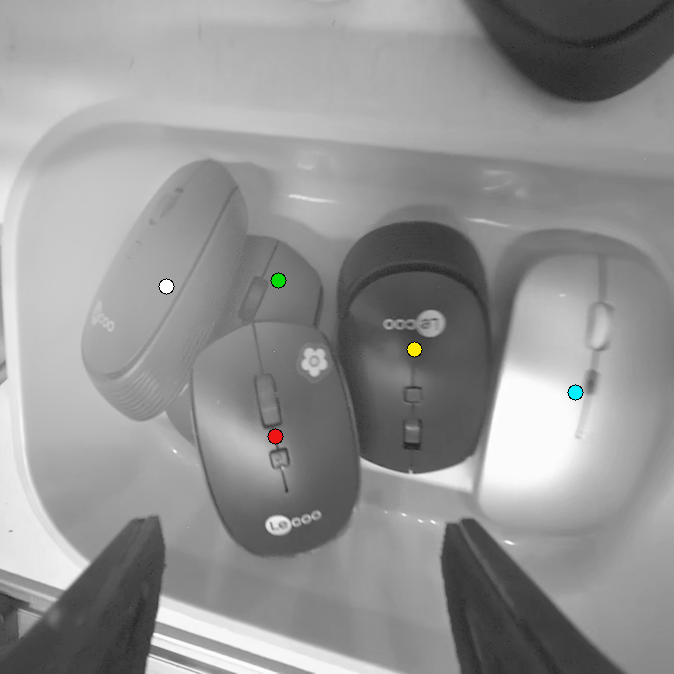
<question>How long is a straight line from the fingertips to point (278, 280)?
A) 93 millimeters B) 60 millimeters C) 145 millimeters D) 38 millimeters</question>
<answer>A</answer>
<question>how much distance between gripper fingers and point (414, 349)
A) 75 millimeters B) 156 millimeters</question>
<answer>A</answer>
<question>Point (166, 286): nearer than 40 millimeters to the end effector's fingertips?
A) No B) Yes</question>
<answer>A</answer>
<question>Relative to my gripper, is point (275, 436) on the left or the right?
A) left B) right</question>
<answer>A</answer>
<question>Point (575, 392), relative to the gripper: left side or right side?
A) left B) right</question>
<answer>B</answer>
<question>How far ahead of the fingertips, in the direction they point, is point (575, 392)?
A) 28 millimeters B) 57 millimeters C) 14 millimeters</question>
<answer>B</answer>
